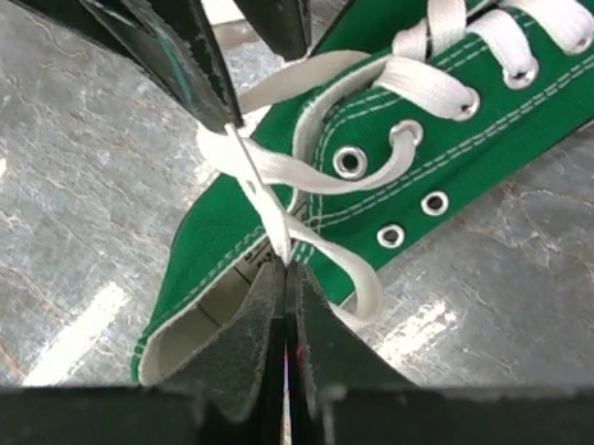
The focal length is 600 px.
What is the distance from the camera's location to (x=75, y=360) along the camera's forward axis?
0.294 metres

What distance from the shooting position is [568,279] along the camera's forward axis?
0.211 metres

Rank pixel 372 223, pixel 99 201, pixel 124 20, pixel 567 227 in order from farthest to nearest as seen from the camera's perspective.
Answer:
pixel 99 201, pixel 567 227, pixel 372 223, pixel 124 20

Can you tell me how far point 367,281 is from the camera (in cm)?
16.6

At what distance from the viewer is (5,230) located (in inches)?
11.54

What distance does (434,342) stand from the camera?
23.2 cm

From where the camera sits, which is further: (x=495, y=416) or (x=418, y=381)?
(x=418, y=381)

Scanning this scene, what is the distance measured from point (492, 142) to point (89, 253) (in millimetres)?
192

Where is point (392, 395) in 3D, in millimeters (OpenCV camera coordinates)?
(5, 10, 34)

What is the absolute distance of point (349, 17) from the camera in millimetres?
190

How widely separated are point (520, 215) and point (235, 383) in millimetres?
162

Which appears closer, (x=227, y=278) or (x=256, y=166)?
(x=256, y=166)

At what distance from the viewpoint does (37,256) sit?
290 millimetres

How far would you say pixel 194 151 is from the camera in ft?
0.820

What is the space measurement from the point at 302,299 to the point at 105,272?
0.186 metres

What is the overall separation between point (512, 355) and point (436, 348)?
2.8cm

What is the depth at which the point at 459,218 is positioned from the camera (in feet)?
0.720

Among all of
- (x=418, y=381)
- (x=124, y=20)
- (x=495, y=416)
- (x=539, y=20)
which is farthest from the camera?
(x=418, y=381)

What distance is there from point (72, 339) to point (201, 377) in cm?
23.6

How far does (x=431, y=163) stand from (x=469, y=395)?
0.453 feet

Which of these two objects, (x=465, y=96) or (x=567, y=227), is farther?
(x=567, y=227)

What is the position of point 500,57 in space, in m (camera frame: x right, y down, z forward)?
(0.052, -0.042, 0.150)

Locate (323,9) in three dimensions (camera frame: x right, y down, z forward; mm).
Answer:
(10, -80, 220)
